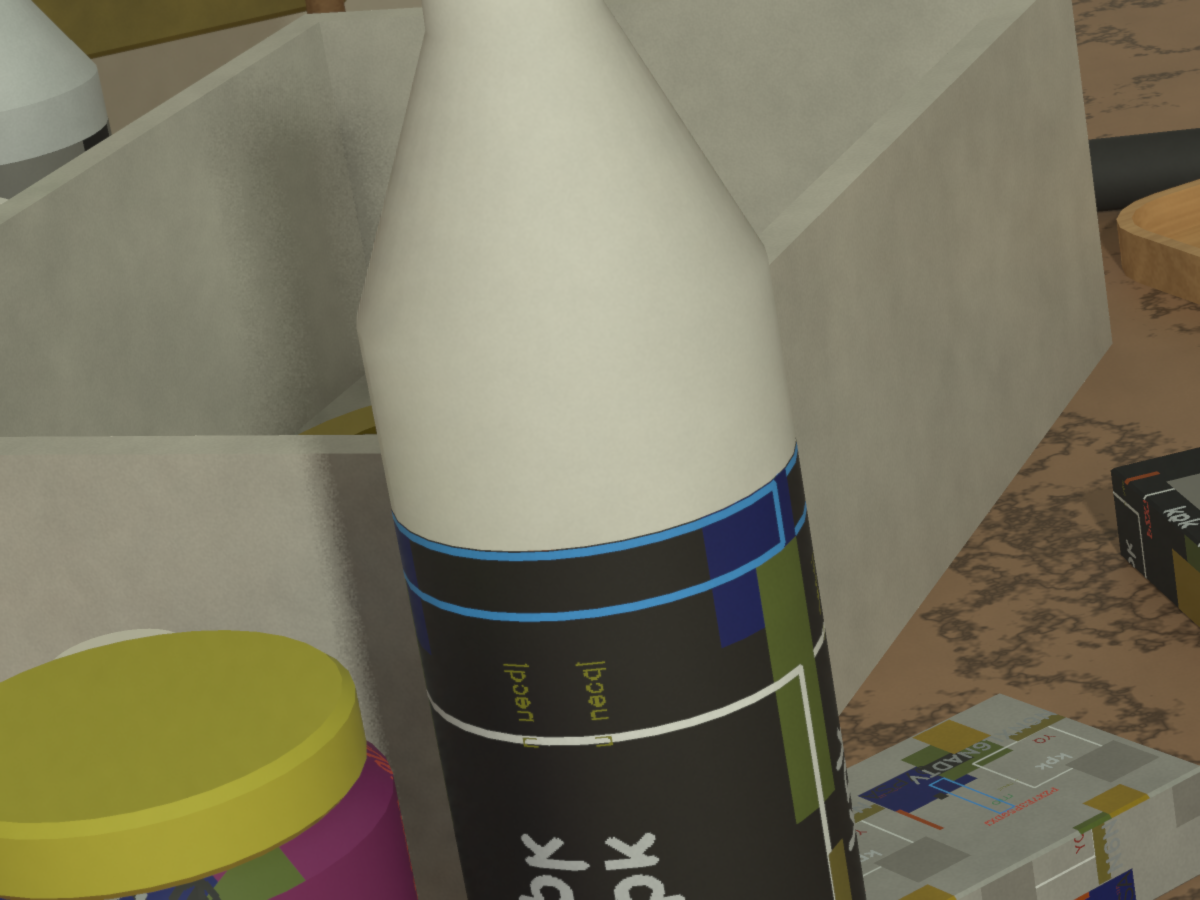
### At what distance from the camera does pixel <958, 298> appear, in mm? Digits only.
1002

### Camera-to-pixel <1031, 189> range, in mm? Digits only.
1063

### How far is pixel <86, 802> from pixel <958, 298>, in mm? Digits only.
446

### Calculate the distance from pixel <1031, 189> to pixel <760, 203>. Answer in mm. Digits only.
117

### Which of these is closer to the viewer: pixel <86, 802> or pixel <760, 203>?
pixel <86, 802>

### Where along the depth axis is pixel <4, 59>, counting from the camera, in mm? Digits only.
1157

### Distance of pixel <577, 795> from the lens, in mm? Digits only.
663

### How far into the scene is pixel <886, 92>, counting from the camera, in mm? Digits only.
1122

